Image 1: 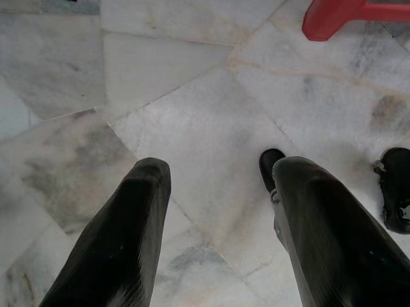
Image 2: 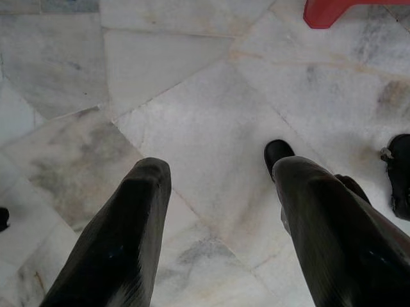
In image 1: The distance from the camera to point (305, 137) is 627 millimetres.
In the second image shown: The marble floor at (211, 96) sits 655 millimetres from the camera.
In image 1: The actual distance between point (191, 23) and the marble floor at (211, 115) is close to 233 millimetres.
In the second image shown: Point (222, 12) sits 632 millimetres from the camera.
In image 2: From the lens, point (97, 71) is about 685 millimetres away.
